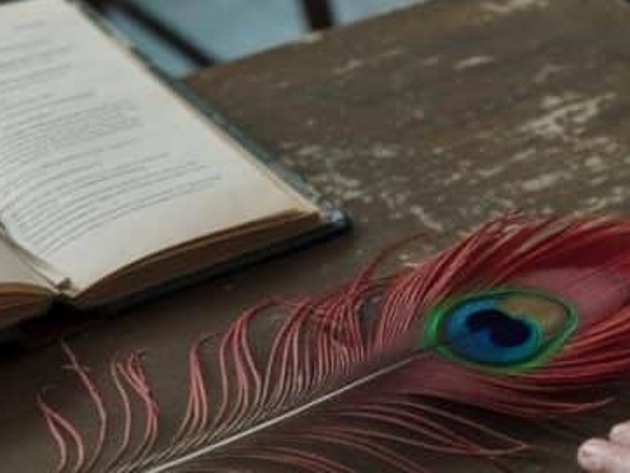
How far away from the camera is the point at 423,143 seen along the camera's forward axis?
171cm

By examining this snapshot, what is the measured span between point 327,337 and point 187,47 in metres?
2.41

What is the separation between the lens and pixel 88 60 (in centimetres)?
172

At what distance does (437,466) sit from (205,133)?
417mm

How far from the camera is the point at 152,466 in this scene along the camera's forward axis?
1.33m

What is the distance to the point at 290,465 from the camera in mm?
1336

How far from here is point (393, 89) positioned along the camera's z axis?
1.80 meters

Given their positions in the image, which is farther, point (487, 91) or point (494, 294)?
point (487, 91)

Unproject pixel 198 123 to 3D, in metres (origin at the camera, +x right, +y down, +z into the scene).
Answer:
(-0.09, -0.09, 1.65)

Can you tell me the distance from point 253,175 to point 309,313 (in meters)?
0.15

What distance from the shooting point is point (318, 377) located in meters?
1.40

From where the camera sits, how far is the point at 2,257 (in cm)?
146

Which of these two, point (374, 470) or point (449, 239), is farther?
point (449, 239)

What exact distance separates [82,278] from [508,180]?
36cm

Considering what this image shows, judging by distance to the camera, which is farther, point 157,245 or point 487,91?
point 487,91

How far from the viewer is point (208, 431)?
1.36m

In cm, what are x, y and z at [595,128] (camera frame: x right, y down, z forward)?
(23, -9, 172)

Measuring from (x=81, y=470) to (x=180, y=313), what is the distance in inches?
7.9

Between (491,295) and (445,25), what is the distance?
0.49m

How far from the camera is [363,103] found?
70.1 inches

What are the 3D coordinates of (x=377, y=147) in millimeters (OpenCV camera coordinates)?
(51, -72, 1711)
